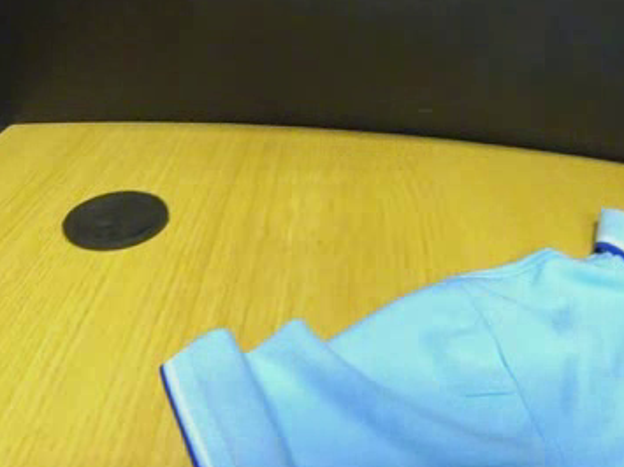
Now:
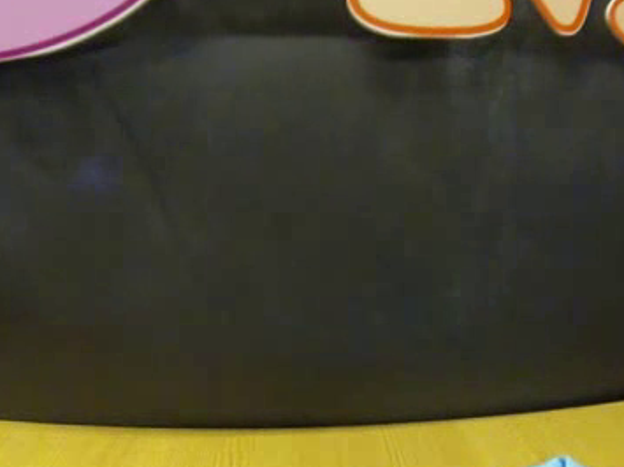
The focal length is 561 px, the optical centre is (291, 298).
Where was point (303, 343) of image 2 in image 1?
[511, 52]
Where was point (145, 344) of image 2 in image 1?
[324, 25]
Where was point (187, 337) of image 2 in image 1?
[380, 22]
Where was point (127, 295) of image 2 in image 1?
out of view
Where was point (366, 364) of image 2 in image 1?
[569, 91]
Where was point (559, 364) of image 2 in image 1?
out of view
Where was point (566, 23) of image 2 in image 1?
out of view
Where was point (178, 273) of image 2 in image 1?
out of view
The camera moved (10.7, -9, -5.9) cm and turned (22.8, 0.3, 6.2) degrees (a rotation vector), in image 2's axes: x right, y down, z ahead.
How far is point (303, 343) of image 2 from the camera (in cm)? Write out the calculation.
Same point in image 1: (511, 52)
Lens distortion: too large to triangulate
Depth ≈ 38.6 cm
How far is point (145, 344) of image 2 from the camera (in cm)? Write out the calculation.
Same point in image 1: (324, 25)
Lens distortion: too large to triangulate
Depth ≈ 38.4 cm
